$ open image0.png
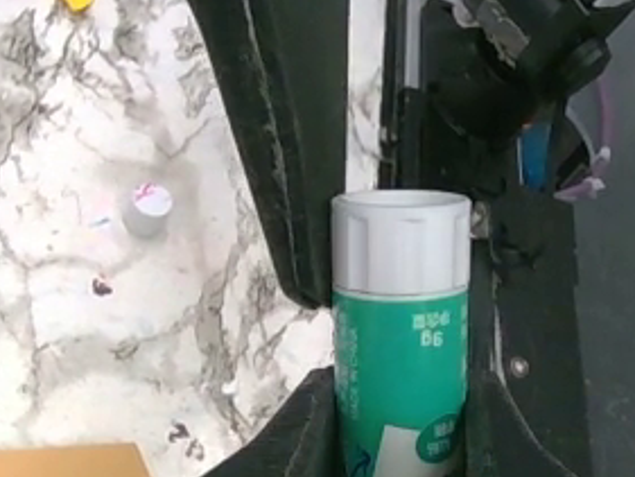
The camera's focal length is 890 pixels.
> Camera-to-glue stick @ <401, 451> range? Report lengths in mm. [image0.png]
120 millimetres.
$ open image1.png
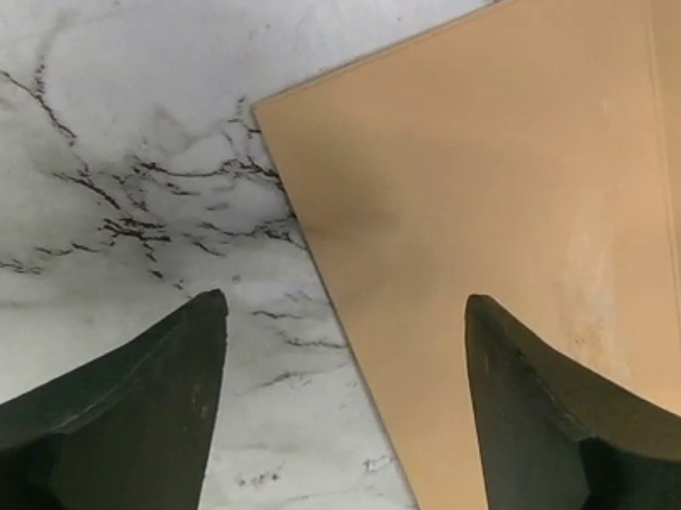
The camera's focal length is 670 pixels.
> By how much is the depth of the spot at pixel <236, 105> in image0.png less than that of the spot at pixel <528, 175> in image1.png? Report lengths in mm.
72 millimetres.
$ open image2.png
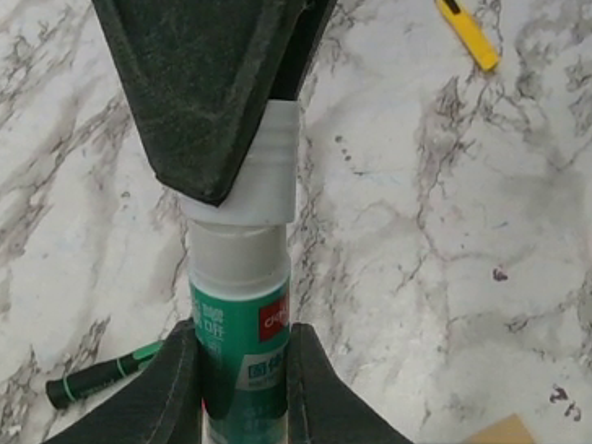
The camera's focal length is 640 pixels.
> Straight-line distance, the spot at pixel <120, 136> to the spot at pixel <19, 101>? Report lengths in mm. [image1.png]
21 millimetres.
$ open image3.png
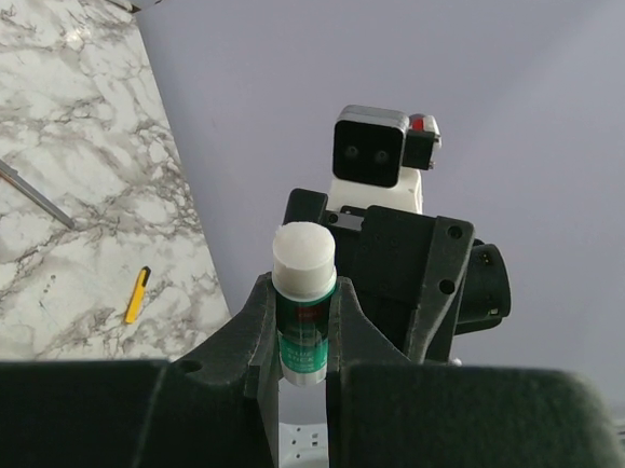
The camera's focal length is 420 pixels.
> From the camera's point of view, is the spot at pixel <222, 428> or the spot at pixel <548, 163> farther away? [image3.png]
The spot at pixel <548, 163>.
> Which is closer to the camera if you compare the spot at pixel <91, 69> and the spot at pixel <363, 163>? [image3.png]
The spot at pixel <363, 163>.
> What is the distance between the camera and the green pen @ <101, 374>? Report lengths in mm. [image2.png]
390 millimetres.
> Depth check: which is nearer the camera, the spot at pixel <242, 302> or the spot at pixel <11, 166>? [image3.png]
The spot at pixel <11, 166>.
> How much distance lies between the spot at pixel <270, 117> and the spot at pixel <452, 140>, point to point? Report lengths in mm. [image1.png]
48 millimetres.
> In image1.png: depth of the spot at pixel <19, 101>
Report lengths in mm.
137 millimetres.
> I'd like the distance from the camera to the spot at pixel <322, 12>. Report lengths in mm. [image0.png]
124 millimetres.
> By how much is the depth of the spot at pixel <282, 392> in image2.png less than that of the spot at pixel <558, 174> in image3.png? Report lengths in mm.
623 millimetres.
